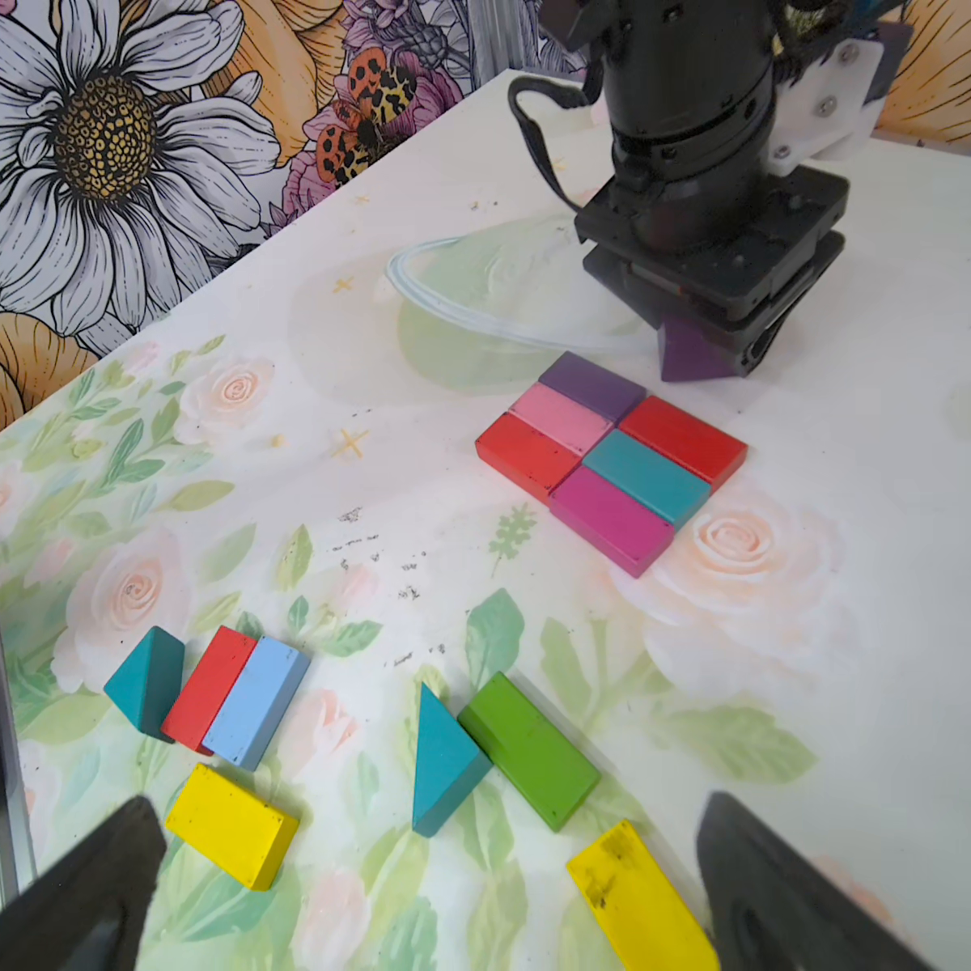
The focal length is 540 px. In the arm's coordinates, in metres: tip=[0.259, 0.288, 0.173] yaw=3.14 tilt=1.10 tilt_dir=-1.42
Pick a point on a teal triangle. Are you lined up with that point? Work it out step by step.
Teal triangle: at (446, 765)
Spot straight below the gripper: (543, 876)
Offset right in the image ≈ -0.033 m
Offset up in the image ≈ 0.036 m
Image right, in the arm's axes = (cos(yaw), sin(yaw)) = (cos(3.14), sin(3.14)) = (-1.000, 0.002)
Image up, in the arm's axes = (-sin(yaw), cos(yaw)) = (-0.002, -1.000)
Move = offset right × image right + offset up × image up = -0.033 × (-1.000, 0.002) + 0.036 × (-0.002, -1.000) = (0.033, -0.036) m
Target = tip + move = (0.259, 0.288) + (0.033, -0.036) = (0.292, 0.252) m
Distance to move = √(0.033² + (-0.036)²) = 0.049 m
Lined up (within 0.02 m)? 0.049 ≥ 0.02, so no
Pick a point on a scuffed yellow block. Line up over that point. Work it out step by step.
Scuffed yellow block: at (640, 909)
Spot straight below the gripper: (543, 876)
Offset right in the image ≈ 0.035 m
Offset up in the image ≈ -0.011 m
Image right, in the arm's axes = (cos(yaw), sin(yaw)) = (cos(3.14), sin(3.14)) = (-1.000, 0.002)
Image up, in the arm's axes = (-sin(yaw), cos(yaw)) = (-0.002, -1.000)
Move = offset right × image right + offset up × image up = 0.035 × (-1.000, 0.002) + (-0.011) × (-0.002, -1.000) = (-0.035, 0.011) m
Target = tip + move = (0.259, 0.288) + (-0.035, 0.011) = (0.224, 0.299) m
Distance to move = √((-0.035)² + 0.011²) = 0.037 m
Lined up before the move (within 0.02 m)? 0.037 ≥ 0.02, so no
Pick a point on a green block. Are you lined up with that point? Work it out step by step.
Green block: at (529, 751)
Spot straight below the gripper: (543, 876)
Offset right in the image ≈ 0.000 m
Offset up in the image ≈ 0.042 m
Image right, in the arm's axes = (cos(yaw), sin(yaw)) = (cos(3.14), sin(3.14)) = (-1.000, 0.002)
Image up, in the arm's axes = (-sin(yaw), cos(yaw)) = (-0.002, -1.000)
Move = offset right × image right + offset up × image up = 0.000 × (-1.000, 0.002) + 0.042 × (-0.002, -1.000) = (0.000, -0.042) m
Target = tip + move = (0.259, 0.288) + (0.000, -0.042) = (0.259, 0.246) m
Distance to move = √(0.000² + (-0.042)²) = 0.042 m
Lined up (within 0.02 m)? 0.042 ≥ 0.02, so no
